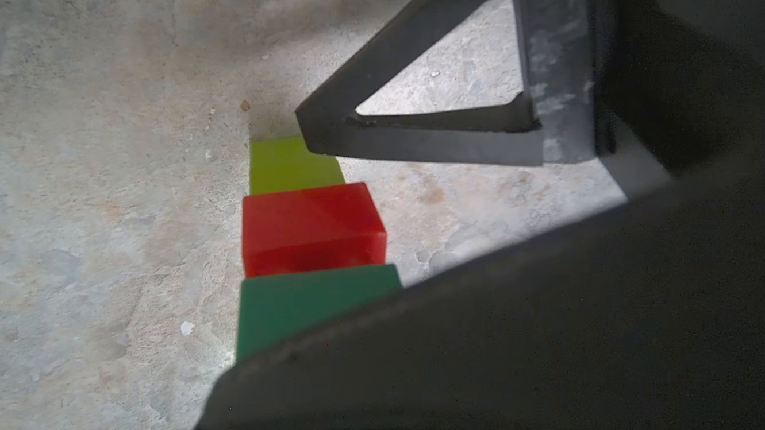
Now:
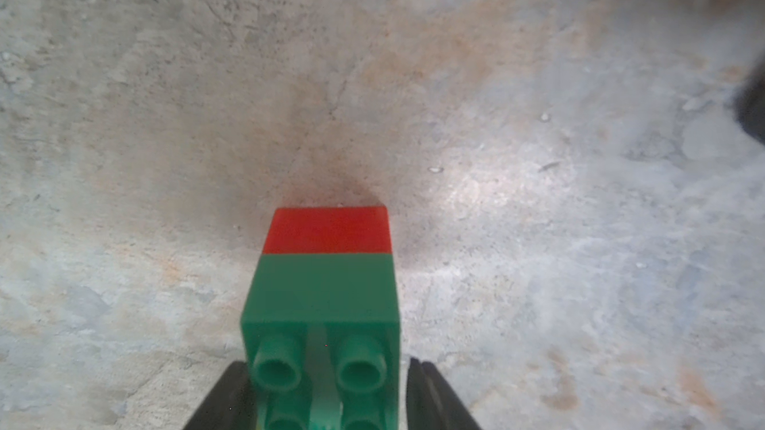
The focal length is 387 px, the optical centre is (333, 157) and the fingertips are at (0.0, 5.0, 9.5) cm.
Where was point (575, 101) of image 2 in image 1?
out of view
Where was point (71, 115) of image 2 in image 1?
out of view
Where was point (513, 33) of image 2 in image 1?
out of view
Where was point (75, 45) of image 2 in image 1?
out of view
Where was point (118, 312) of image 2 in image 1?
[88, 259]
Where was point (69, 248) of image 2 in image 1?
[28, 223]
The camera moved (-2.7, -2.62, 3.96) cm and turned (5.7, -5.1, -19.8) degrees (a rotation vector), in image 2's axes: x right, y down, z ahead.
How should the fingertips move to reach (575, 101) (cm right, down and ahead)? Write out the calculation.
In image 1: out of view, so can't triangulate
Depth by eye ≈ 8.8 cm
Right of the camera = (x - centre x) · depth / focal length = (575 - 333) · 8.8 / 387 = 5.5 cm
Down from the camera = (y - centre y) · depth / focal length = (101 - 157) · 8.8 / 387 = -1.3 cm
From the fingertips = (right, down, depth) - fingertips = (5.5, -1.3, 8.8) - (0.0, 5.0, 9.5) = (5.5, -6.3, -0.7) cm
Between the fingers? no
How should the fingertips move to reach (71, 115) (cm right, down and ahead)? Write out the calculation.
In image 1: out of view, so can't triangulate
Depth by eye ≈ 9.8 cm
Right of the camera = (x - centre x) · depth / focal length = (71 - 333) · 9.8 / 387 = -6.6 cm
Down from the camera = (y - centre y) · depth / focal length = (115 - 157) · 9.8 / 387 = -1.1 cm
From the fingertips = (right, down, depth) - fingertips = (-6.6, -1.1, 9.8) - (0.0, 5.0, 9.5) = (-6.6, -6.1, 0.3) cm
Between the fingers? no
